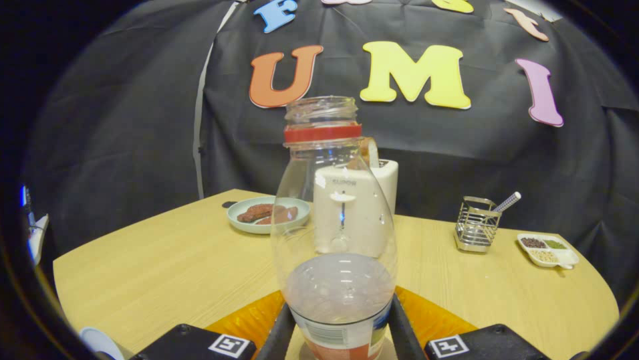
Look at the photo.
the point at 410,233 depth value (cm) = 41.7
the point at 331,259 depth value (cm) = 8.7
the point at 220,349 depth value (cm) = 5.3
the point at 392,97 depth value (cm) = 58.7
the point at 329,61 depth value (cm) = 67.2
the point at 343,298 depth value (cm) = 8.5
camera-to-point at 462,144 distance (cm) = 50.7
the point at 392,97 to the point at 329,61 straight line (cm) = 28.3
